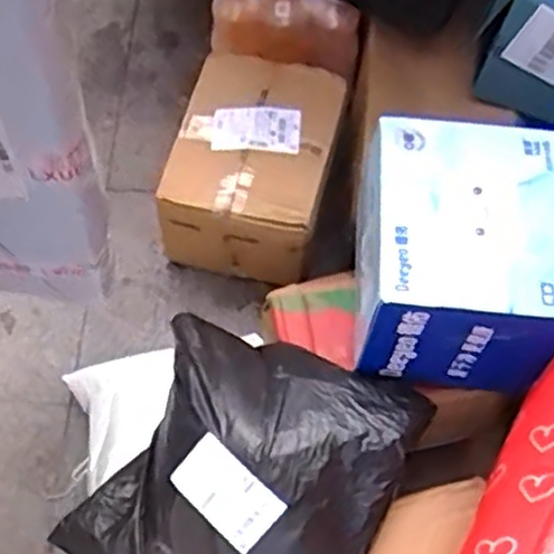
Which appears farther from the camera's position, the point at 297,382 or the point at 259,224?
the point at 259,224

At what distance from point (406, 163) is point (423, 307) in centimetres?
20.1

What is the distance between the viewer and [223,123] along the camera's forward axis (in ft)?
3.879

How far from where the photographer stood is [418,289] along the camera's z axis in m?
0.866

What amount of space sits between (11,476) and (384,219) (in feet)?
2.096

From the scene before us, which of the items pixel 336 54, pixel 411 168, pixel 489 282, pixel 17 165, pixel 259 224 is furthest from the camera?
pixel 336 54

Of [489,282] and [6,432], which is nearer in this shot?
[489,282]

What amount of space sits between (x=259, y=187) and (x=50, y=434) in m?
0.466

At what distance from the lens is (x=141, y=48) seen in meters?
1.511

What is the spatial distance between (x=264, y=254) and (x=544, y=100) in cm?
43.7

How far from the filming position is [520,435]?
0.859 m

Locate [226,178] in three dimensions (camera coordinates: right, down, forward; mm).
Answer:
(-73, -133, 1132)

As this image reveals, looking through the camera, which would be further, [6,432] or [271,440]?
[6,432]

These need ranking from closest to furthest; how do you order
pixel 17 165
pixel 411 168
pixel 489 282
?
pixel 17 165, pixel 489 282, pixel 411 168

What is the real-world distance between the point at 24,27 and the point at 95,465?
61.5cm

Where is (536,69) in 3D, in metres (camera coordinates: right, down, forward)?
(0.339, -0.267, 1.120)

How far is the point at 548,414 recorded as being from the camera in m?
0.852

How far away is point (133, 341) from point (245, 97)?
40.0cm

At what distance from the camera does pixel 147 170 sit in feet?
4.503

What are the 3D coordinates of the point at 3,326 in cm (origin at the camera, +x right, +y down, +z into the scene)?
(-42.6, 7.8, 121.3)

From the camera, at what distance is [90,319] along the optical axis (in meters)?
1.217

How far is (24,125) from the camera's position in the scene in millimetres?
660

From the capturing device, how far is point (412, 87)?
124.3 cm
